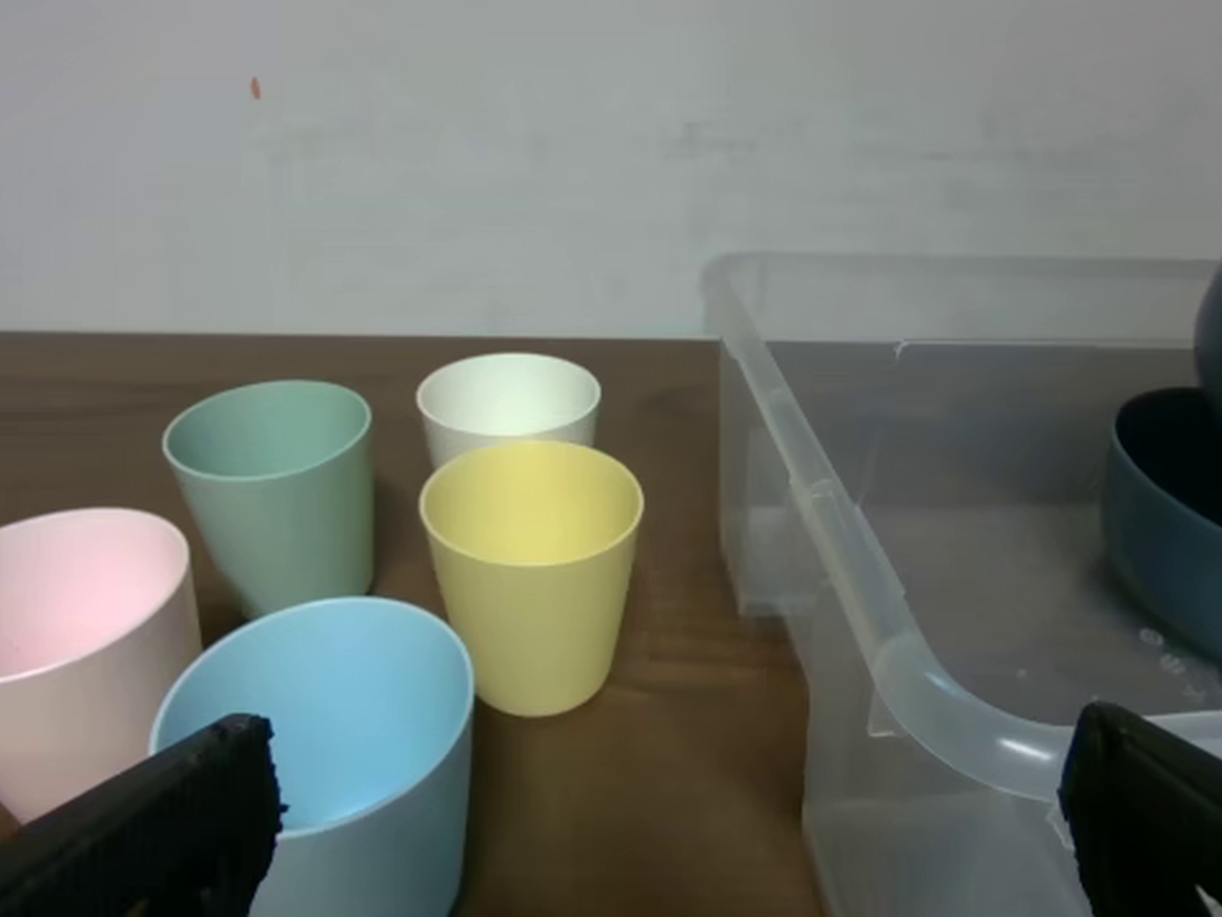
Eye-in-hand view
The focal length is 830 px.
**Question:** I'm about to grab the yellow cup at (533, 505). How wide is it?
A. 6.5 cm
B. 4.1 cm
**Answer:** A. 6.5 cm

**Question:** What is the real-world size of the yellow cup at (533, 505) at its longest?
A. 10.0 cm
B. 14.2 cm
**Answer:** A. 10.0 cm

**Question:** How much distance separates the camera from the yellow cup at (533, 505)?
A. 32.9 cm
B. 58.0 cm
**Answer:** A. 32.9 cm

